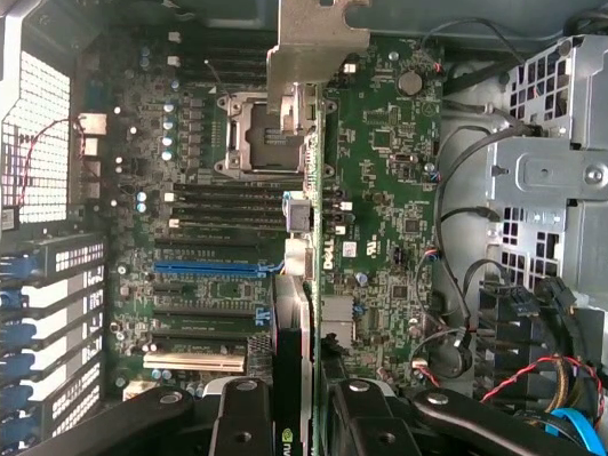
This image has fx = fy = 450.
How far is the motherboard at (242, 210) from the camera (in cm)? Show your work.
Actual size ≈ 29.0 cm
Edge pixels: (93, 210), (429, 210)
Size in pixels = 429 - 93 = 336 px
Distance = focal length · actual size / size in pixels = 450 · 29.0 / 336 = 38.8 cm
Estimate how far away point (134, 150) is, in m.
0.389
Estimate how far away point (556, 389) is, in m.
0.310
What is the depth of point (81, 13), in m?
0.309
